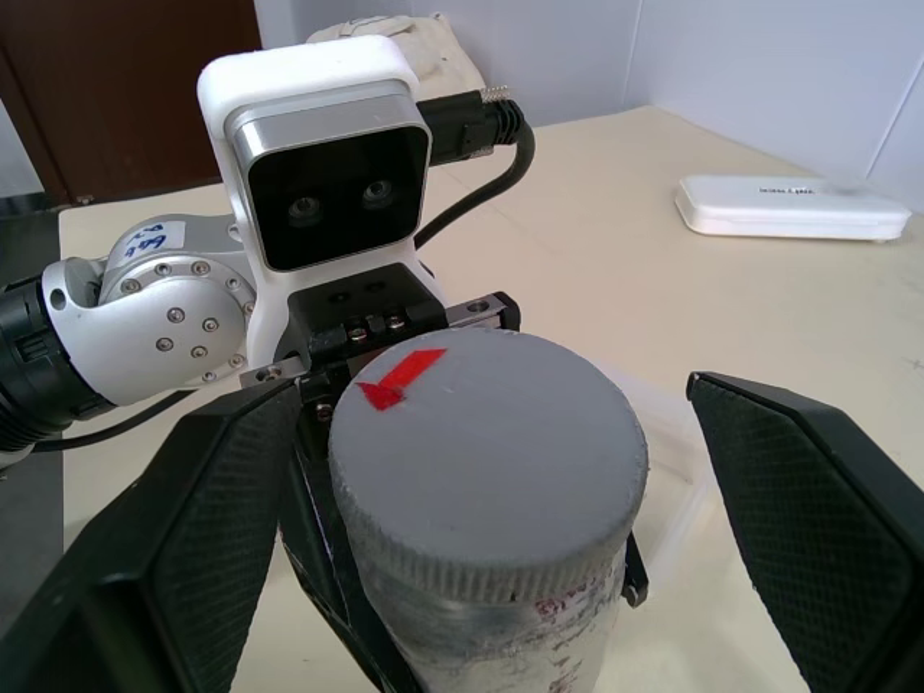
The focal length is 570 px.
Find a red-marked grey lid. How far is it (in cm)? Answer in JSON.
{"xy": [484, 468], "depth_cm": 8.1}
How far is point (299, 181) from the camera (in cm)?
12.3
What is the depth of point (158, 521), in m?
0.059
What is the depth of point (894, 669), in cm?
6.1
